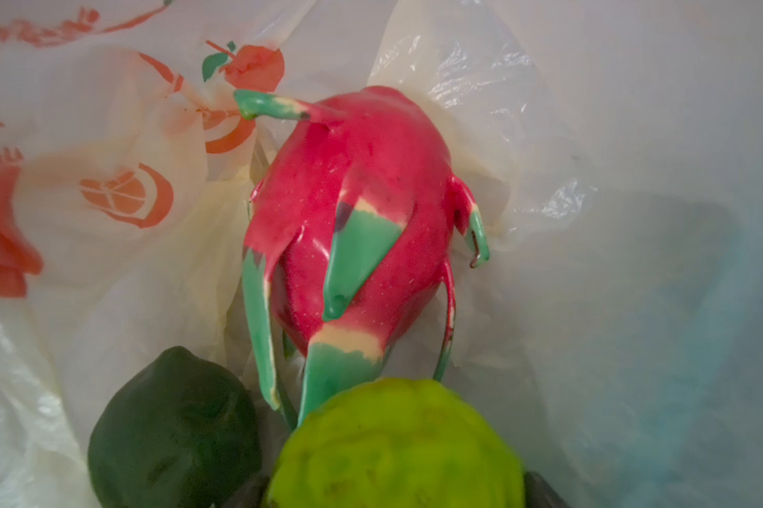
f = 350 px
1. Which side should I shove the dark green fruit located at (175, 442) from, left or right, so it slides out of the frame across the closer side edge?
Right.
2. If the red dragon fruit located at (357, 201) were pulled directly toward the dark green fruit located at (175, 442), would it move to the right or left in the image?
Left.
